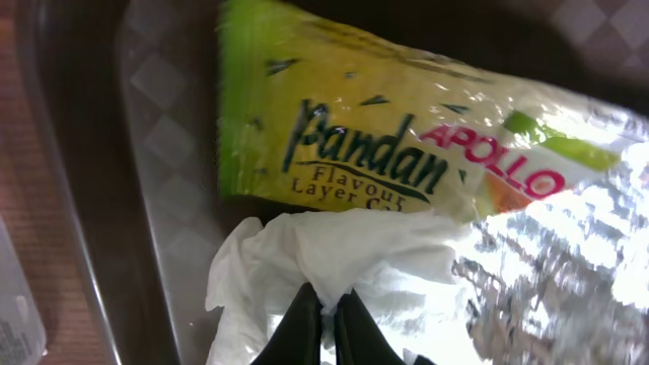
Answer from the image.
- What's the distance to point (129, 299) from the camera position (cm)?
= 11.2
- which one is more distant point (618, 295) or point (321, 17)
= point (618, 295)
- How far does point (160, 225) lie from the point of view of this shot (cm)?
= 10.4
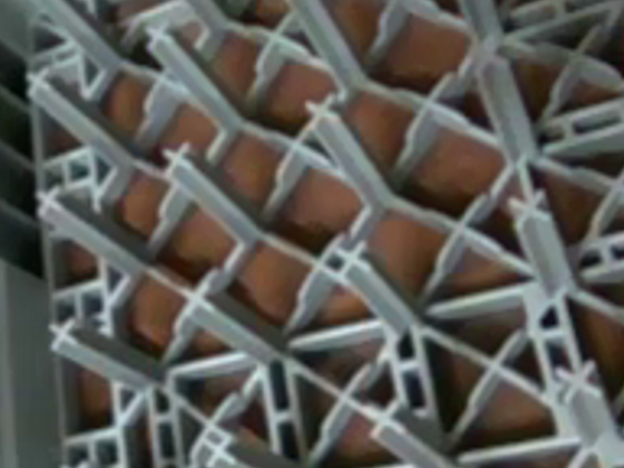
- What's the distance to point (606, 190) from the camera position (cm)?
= 40.5
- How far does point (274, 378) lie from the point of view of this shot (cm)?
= 41.9
